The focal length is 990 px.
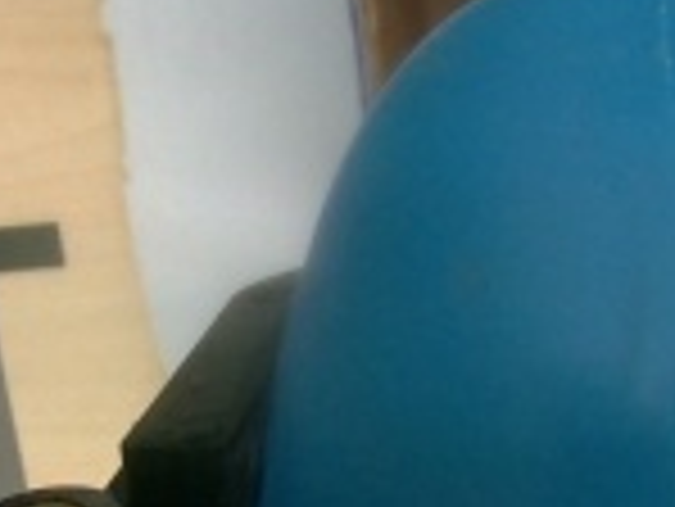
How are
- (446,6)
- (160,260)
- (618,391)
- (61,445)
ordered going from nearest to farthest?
(618,391) < (446,6) < (160,260) < (61,445)

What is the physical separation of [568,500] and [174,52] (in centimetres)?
41.6

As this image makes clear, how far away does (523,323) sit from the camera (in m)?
0.066

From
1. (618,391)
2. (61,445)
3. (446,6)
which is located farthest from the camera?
(61,445)

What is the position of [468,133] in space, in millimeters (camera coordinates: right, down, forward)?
(10, -9, 76)

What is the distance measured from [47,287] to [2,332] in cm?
3.4

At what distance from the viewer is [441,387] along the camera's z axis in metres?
0.067

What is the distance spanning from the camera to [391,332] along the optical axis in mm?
71

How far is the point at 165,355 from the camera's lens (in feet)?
1.586

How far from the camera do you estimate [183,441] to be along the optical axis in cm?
7.6

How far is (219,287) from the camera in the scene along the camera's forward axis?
1.536ft

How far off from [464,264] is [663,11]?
0.029 metres

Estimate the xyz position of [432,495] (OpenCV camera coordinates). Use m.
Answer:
(0.006, 0.016, 0.065)

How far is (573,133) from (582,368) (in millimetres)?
19

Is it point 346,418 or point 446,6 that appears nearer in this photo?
point 346,418

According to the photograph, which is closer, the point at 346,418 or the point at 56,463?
the point at 346,418

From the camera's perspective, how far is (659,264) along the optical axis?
6.5 centimetres

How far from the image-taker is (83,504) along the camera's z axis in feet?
0.250

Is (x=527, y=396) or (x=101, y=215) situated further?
(x=101, y=215)

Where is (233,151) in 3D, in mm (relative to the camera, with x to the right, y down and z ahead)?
(-44, -46, 457)

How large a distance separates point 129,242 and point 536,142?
0.428 metres

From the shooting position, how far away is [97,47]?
471mm
